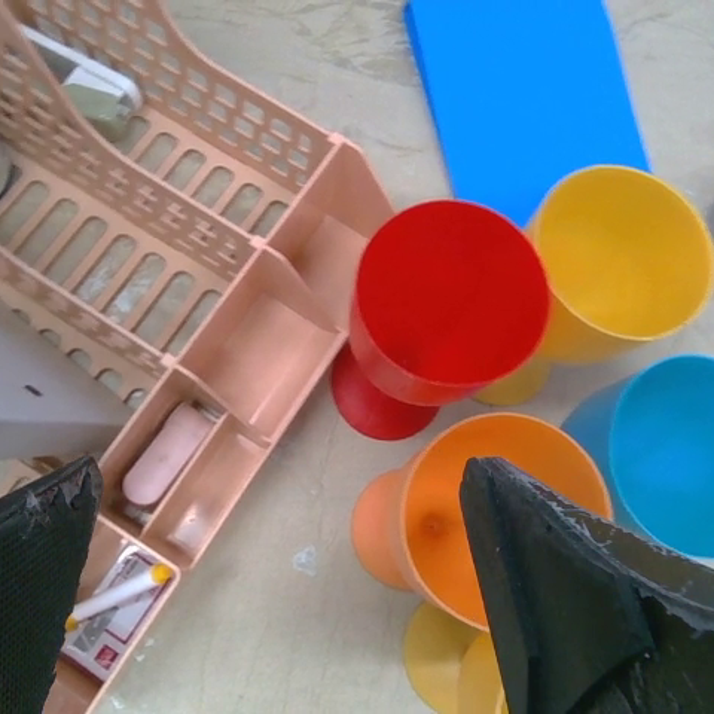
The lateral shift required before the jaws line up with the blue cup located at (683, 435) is 18.2cm to the right.
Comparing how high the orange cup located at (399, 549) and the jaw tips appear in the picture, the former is lower.
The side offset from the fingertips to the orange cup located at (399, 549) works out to 3.5cm to the right.
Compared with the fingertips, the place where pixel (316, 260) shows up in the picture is higher.
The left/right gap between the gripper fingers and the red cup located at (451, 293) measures 6.9cm to the right.
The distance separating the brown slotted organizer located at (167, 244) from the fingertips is 31.4cm.
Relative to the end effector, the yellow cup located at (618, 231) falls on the right.
